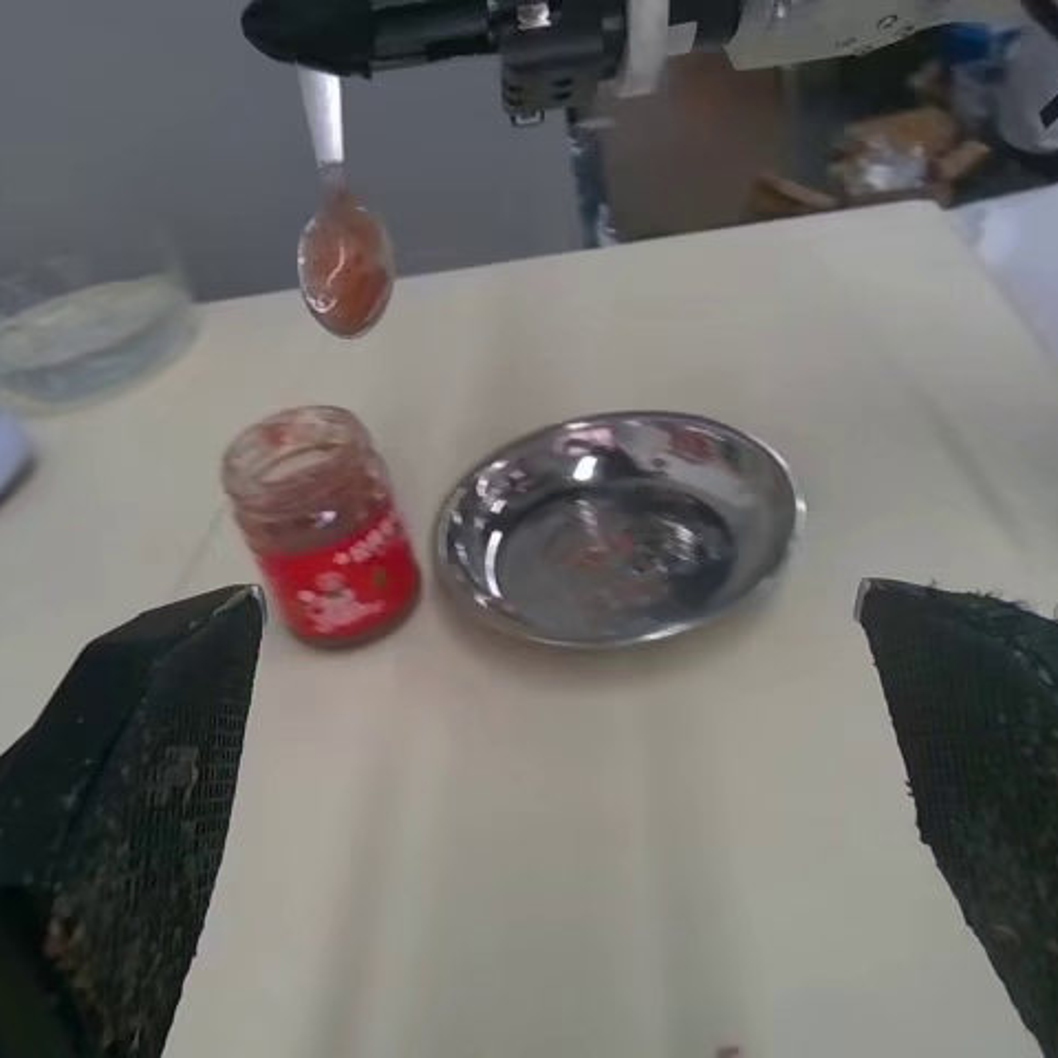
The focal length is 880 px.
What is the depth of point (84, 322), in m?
0.56
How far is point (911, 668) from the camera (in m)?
0.09
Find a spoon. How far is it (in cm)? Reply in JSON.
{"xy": [347, 252], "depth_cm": 25.0}
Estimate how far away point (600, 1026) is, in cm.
21.6
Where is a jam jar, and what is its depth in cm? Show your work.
Location: (303, 472)
Edges: (275, 414), (376, 637)
Size in the image = √((376 - 275)² + (637 - 414)²) = 245 px
Real size ≈ 9.1 cm
Depth = focal length · real size / size in the image = 880 · 9.1 / 245 = 32.7 cm
